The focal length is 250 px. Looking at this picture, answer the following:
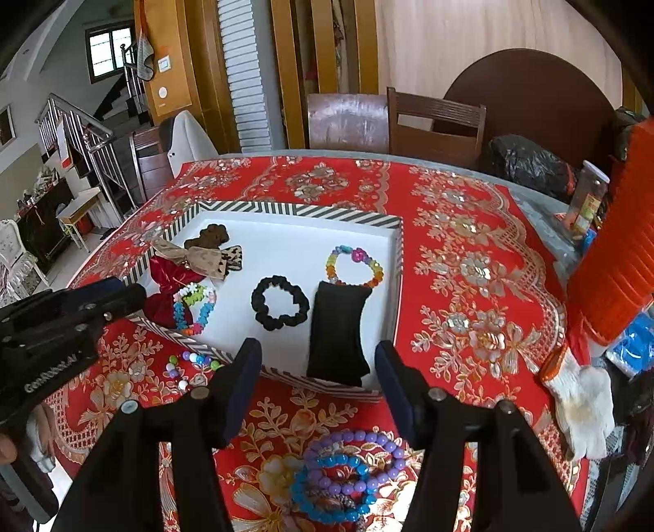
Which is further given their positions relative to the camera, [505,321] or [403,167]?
[403,167]

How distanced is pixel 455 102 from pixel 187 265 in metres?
0.981

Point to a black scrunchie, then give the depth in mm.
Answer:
(280,303), 266 mm

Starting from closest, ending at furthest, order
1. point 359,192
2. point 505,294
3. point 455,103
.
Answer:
point 505,294 → point 359,192 → point 455,103

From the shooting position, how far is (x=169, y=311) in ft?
0.804

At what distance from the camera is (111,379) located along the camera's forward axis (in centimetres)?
20.3

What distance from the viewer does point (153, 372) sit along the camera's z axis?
21.4cm

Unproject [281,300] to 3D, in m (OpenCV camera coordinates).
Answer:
(-0.037, 0.022, 0.268)

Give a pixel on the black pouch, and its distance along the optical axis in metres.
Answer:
(337, 331), 0.204 metres

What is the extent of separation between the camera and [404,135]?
2.526 feet

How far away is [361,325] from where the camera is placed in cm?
24.1

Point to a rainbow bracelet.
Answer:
(353, 266)

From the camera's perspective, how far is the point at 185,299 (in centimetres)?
26.8

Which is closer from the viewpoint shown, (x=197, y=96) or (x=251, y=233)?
(x=251, y=233)

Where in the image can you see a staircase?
[81,135]

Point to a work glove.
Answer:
[580, 405]

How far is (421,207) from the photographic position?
385mm

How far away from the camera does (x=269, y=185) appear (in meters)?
0.472

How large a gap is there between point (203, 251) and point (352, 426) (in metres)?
0.247

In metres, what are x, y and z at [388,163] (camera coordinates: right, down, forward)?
(0.164, -0.262, 0.503)

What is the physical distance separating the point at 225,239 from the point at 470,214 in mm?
407

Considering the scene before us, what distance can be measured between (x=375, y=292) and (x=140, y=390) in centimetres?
28.0
